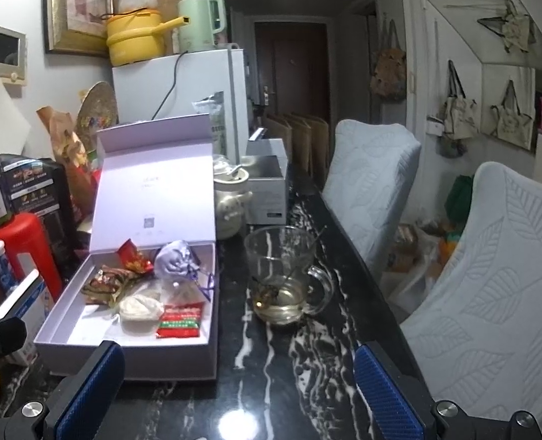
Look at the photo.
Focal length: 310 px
The direct distance between the surface at (309, 432) and the surface at (471, 225) works out to 19.7 inches.
From the surface at (376, 115) to the surface at (156, 412) it is 121.5 inches.
The surface at (309, 432) appears at a camera distance of 9.8 inches.
Looking through the camera, the surface at (290, 134) is about 46.9 inches away.
The image puts the surface at (376, 115) at a depth of 111.4 inches.
